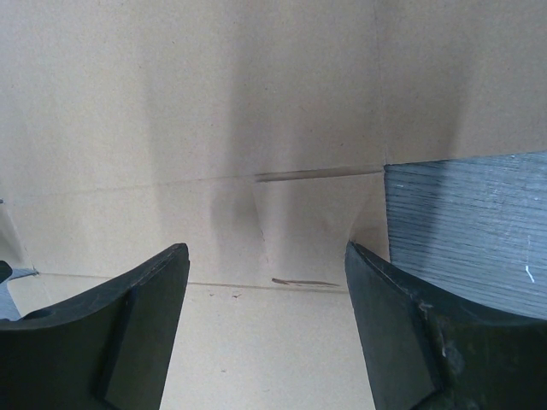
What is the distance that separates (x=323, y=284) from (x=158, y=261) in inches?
3.19

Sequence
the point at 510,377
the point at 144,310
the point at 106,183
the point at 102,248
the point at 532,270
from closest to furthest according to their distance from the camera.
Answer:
the point at 510,377, the point at 144,310, the point at 532,270, the point at 106,183, the point at 102,248

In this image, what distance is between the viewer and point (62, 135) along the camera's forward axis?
19.2 cm

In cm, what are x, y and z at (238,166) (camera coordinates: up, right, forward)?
(2.0, -1.4, 15.7)

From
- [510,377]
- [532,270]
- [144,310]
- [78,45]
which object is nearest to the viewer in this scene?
[510,377]

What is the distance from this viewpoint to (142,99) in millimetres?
163

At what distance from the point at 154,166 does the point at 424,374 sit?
0.495ft

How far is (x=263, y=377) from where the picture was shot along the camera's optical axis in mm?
205

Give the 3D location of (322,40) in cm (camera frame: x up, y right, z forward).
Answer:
(6.3, 2.0, 12.4)

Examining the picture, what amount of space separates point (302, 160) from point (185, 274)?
0.235 feet

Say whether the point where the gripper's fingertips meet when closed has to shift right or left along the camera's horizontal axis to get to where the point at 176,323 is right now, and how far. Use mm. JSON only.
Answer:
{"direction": "left", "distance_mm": 35}

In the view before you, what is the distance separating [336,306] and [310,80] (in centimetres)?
10.6

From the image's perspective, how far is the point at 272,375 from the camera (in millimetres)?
202

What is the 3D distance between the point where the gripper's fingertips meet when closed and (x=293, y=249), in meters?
0.02

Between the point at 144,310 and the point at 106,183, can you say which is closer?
the point at 144,310

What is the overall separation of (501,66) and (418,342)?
92mm

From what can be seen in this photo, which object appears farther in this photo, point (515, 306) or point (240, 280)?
point (240, 280)

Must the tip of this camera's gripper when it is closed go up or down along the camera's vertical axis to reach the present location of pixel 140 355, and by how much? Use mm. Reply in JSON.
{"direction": "down", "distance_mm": 25}

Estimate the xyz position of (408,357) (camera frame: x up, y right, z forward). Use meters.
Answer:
(-0.038, 0.035, 0.084)

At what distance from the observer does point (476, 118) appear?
0.12 meters

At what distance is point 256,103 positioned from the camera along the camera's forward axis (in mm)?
143

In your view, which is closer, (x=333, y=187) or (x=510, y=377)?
(x=510, y=377)

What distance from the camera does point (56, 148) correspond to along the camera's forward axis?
19.8cm

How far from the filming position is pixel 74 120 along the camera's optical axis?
184 millimetres

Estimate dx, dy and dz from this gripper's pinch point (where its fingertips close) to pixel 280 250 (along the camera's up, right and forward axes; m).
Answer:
(-0.003, 0.008, 0.016)

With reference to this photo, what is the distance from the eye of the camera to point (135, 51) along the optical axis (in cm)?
15.5

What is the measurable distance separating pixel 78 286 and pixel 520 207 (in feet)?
0.88
